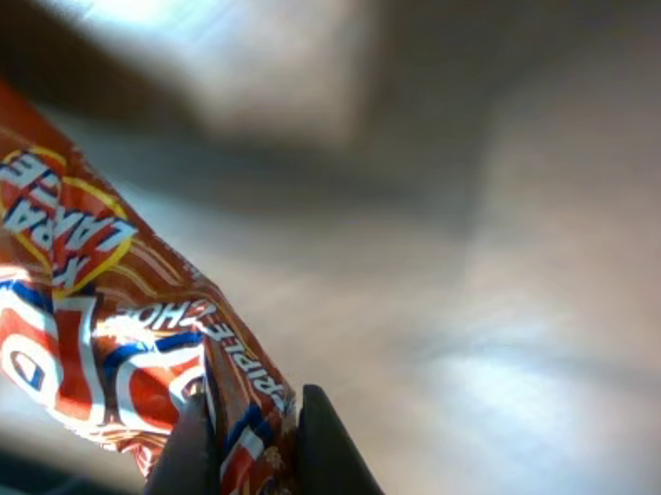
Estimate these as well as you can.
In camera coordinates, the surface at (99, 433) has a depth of 8.1cm.
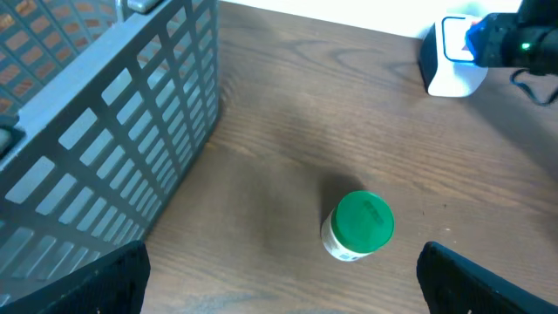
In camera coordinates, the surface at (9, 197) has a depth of 14.3cm.
